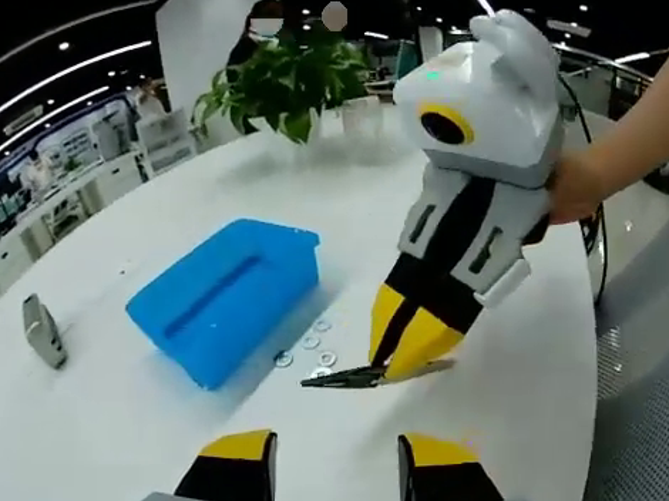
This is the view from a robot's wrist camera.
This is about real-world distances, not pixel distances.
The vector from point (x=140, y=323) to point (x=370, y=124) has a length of 19.8 inches.
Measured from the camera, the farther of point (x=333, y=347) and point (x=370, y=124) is point (x=370, y=124).
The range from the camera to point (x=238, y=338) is 8.4 inches.
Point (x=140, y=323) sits 8.3 inches from the camera.
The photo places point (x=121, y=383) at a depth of 8.4 inches.
